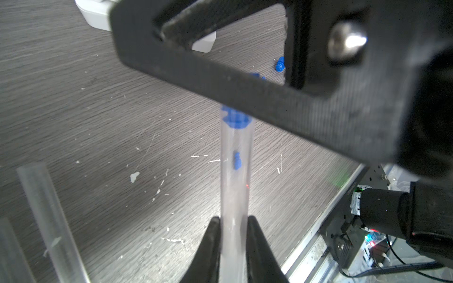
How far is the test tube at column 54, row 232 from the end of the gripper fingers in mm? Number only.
156
